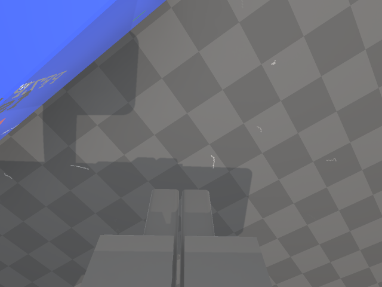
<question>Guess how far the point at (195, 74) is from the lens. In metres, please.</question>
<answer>About 0.114 m</answer>
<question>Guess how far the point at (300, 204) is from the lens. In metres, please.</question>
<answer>About 0.147 m</answer>
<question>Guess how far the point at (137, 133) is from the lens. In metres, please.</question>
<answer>About 0.126 m</answer>
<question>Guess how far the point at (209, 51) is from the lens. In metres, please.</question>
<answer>About 0.109 m</answer>
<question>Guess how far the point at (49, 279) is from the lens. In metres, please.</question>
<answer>About 0.176 m</answer>
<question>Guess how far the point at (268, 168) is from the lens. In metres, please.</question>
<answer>About 0.136 m</answer>
